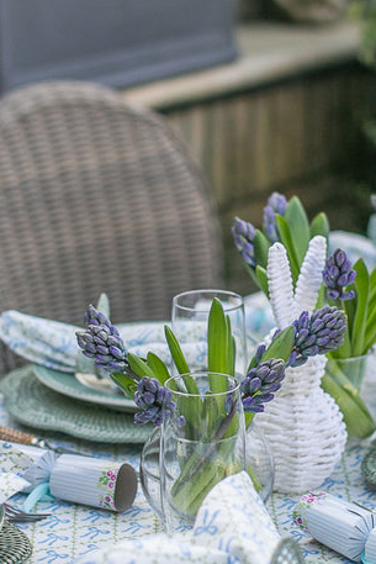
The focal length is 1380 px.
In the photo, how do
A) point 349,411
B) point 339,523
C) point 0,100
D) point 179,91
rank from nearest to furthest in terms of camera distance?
1. point 339,523
2. point 349,411
3. point 0,100
4. point 179,91

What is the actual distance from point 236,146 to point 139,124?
1.23 m

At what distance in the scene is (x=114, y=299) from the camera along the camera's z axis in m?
1.94

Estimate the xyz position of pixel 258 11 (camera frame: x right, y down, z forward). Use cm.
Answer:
(19, -74, 381)

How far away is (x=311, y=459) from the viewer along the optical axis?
117cm

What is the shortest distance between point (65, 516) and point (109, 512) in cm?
4

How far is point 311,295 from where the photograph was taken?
1184 mm

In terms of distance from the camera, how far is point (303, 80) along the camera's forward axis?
3.41 metres

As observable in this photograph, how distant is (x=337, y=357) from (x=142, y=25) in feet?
5.80

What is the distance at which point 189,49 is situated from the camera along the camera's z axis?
306cm

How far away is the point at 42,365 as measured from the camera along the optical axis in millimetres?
1373

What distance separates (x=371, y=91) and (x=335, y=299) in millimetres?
2550

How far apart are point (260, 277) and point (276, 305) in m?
0.12

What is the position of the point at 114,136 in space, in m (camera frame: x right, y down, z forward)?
(-0.10, -0.21, 1.99)

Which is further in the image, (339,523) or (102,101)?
(102,101)

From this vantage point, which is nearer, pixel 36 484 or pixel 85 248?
pixel 36 484

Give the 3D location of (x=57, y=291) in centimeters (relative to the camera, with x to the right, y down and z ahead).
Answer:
(-18, 1, 189)

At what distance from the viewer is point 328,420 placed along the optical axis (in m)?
1.17

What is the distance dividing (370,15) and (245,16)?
606 mm

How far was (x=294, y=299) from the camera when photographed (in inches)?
47.0

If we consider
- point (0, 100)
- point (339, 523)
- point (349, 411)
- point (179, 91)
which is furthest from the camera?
point (179, 91)

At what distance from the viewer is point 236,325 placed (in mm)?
1249
